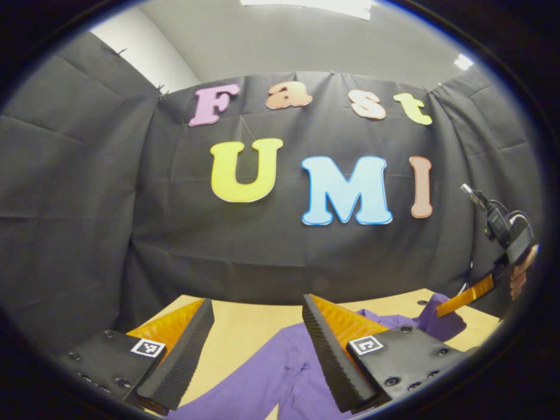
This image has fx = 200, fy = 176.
1. how far between the surface at (163, 170) and the surface at (164, 162)
(Unit: inches) Number only.
2.4
2. Depth check: is the surface at (159, 83) in front of the surface at (163, 170) from the camera's point of view?
no
3. Estimate depth: the surface at (286, 334). (Unit: inches) Number only.
17.9
